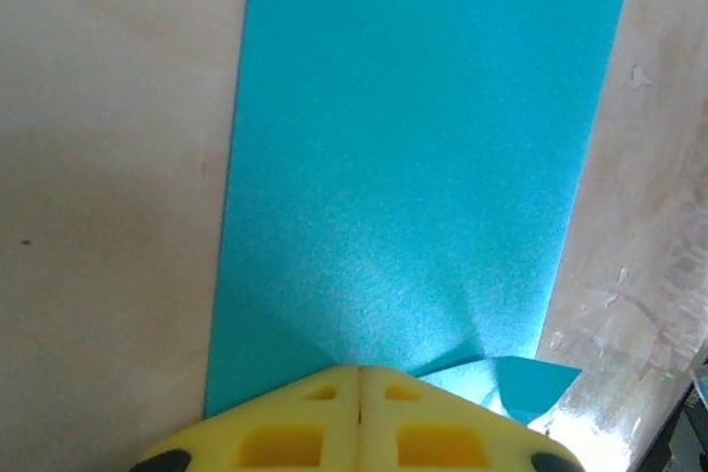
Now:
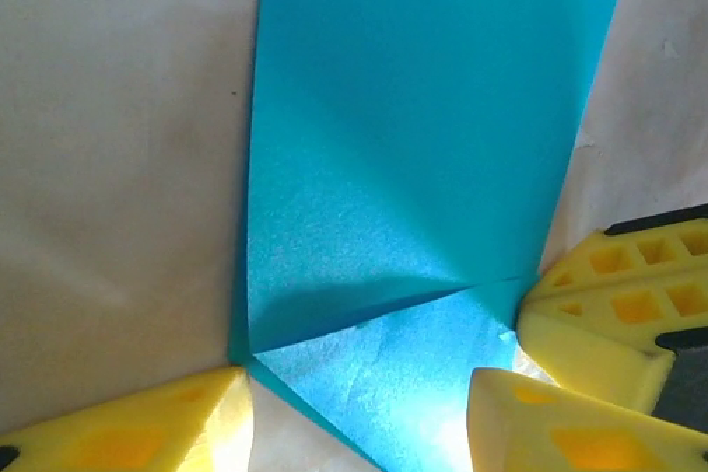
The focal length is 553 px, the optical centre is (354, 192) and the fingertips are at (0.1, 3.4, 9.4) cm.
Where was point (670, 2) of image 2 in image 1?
[639, 21]
